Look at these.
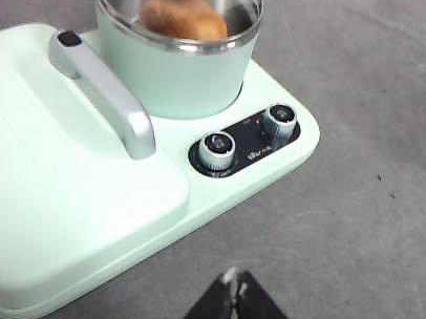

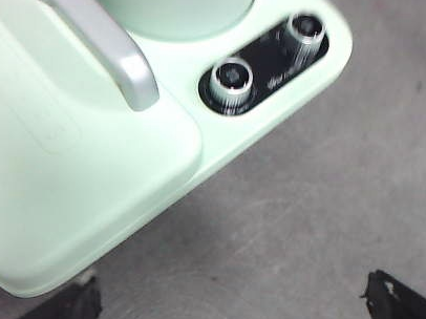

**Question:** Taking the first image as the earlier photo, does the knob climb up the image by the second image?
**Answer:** yes

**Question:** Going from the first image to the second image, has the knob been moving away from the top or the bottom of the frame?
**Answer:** the bottom

